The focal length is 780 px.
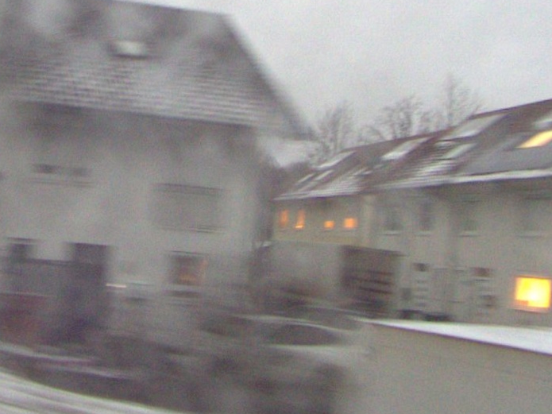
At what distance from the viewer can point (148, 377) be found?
6868 millimetres

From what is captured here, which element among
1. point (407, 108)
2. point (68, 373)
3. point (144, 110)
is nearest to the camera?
point (68, 373)

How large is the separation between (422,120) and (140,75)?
5292cm

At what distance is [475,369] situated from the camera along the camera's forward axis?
8.68 m

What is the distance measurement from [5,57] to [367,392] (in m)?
13.1

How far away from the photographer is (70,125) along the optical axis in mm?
18576

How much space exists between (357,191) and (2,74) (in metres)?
31.9

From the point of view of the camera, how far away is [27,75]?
18287mm

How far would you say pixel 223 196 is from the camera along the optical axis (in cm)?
2013

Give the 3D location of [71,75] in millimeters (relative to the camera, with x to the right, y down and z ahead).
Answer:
(-5046, -3187, 19074)

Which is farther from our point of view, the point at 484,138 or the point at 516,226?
the point at 484,138

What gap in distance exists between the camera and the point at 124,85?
1939 cm

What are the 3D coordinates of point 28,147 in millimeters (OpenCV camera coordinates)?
(-5874, -1407, 18084)

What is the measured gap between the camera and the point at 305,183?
2260 inches

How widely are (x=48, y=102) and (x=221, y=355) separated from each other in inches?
501

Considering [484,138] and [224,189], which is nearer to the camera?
[224,189]

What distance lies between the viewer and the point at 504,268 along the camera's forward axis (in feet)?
107

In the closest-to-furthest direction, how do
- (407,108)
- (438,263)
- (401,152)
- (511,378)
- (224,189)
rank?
(511,378)
(224,189)
(438,263)
(401,152)
(407,108)

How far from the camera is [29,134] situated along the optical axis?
18.1 meters

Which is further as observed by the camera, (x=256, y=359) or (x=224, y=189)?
(x=224, y=189)

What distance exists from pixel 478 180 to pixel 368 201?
817 centimetres

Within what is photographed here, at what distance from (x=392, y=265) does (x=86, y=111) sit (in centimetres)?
1902

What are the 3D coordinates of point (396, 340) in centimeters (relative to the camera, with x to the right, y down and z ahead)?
(131, 147, 952)
